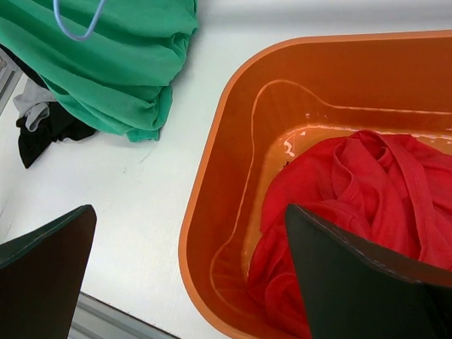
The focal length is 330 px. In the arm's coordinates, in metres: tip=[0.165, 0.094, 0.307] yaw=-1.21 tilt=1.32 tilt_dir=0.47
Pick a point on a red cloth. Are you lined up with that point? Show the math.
Red cloth: at (388, 188)
Spot straight below the gripper: (276, 272)
Offset right in the picture ~ 0.110 m
Offset up in the picture ~ 0.057 m
Picture right, in the arm's axes = (cos(yaw), sin(yaw)) = (cos(-1.21), sin(-1.21)) = (0.353, -0.936)
Picture up, in the arm's axes = (-sin(yaw), cos(yaw)) = (0.936, 0.353)
Move = offset right * picture right + offset up * picture up = 0.110 * (0.353, -0.936) + 0.057 * (0.936, 0.353) = (0.092, -0.083) m
Target = tip + move = (0.165, 0.094) + (0.092, -0.083) = (0.257, 0.011) m
Length of the move = sqrt(0.092**2 + (-0.083)**2) = 0.124 m
Lined up (within 0.02 m)? 0.124 >= 0.02, so no
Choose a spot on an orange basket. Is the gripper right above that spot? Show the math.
Orange basket: at (308, 90)
Spot straight below the gripper: (276, 272)
Offset right in the picture ~ 0.061 m
Offset up in the picture ~ 0.191 m
Picture right, in the arm's axes = (cos(yaw), sin(yaw)) = (cos(-1.21), sin(-1.21)) = (0.353, -0.936)
Picture up, in the arm's axes = (-sin(yaw), cos(yaw)) = (0.936, 0.353)
Move = offset right * picture right + offset up * picture up = 0.061 * (0.353, -0.936) + 0.191 * (0.936, 0.353) = (0.200, 0.010) m
Target = tip + move = (0.165, 0.094) + (0.200, 0.010) = (0.365, 0.104) m
Length of the move = sqrt(0.200**2 + 0.010**2) = 0.200 m
Lined up (within 0.02 m)? 0.200 >= 0.02, so no
